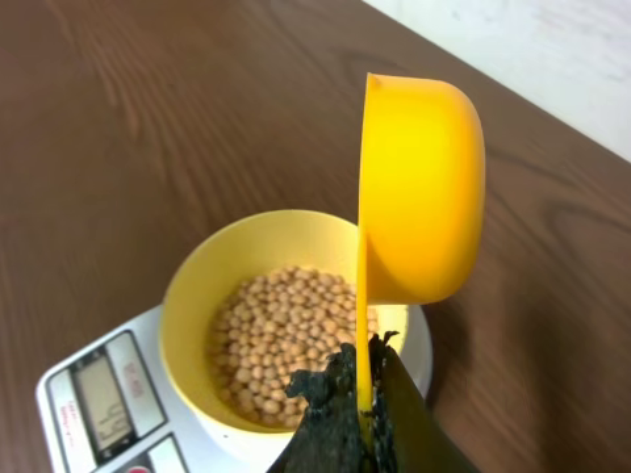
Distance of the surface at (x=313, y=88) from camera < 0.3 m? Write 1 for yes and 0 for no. 0
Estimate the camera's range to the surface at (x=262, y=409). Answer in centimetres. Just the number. 21.4
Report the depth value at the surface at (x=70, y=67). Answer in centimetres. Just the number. 50.8
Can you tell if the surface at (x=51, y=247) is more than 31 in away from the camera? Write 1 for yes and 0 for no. 0
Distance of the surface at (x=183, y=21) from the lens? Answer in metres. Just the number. 0.563
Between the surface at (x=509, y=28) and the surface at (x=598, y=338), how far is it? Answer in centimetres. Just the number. 31.0
